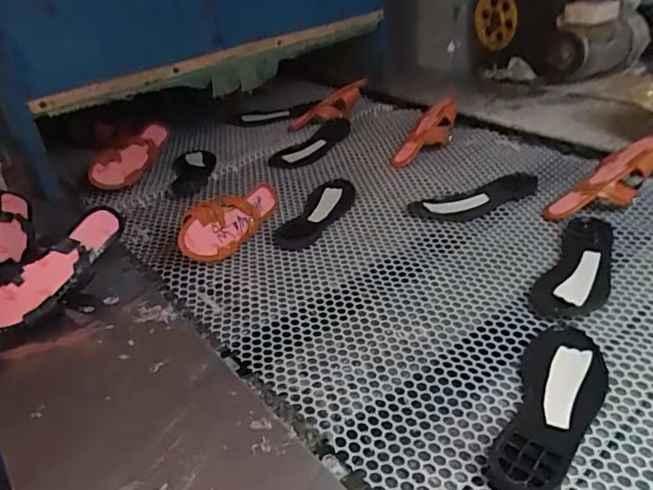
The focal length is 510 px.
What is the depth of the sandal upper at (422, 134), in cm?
110.8
